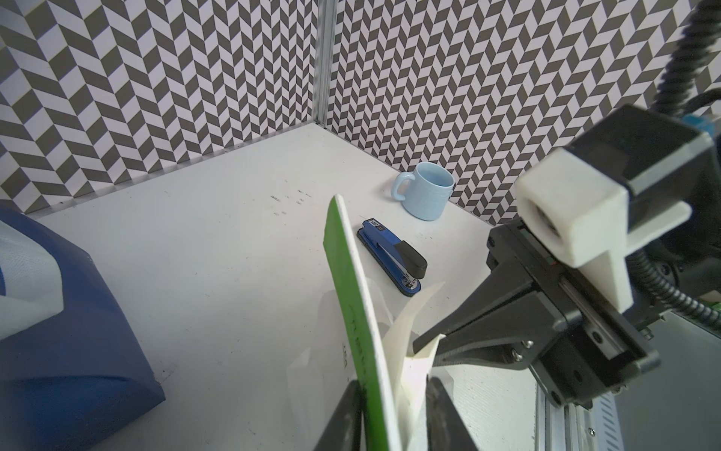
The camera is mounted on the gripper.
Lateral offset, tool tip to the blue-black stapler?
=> Right 3.6 cm.
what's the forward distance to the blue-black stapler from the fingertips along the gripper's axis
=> 28.9 cm.
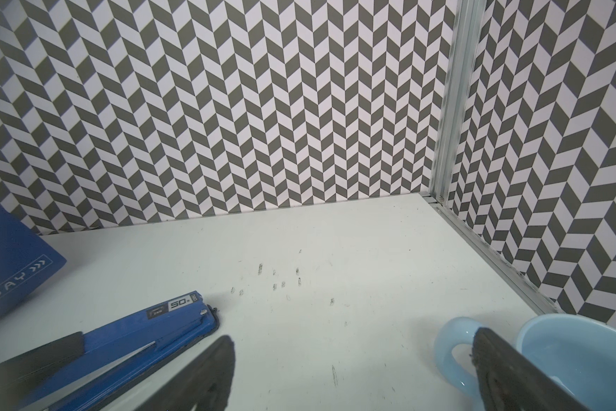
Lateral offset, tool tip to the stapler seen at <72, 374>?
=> Left 20.4 cm.
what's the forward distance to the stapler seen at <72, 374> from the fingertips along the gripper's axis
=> 4.3 cm.
